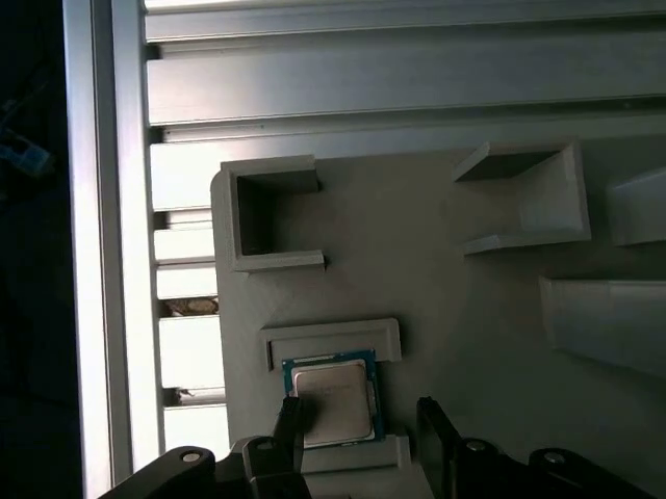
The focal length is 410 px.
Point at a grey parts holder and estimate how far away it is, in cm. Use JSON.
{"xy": [546, 213], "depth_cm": 15.9}
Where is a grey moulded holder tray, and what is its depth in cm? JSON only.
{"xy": [605, 321], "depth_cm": 14.3}
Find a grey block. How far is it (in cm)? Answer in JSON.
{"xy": [637, 202], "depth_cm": 16.9}
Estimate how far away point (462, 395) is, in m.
0.178
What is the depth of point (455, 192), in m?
0.181
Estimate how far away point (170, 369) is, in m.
0.184
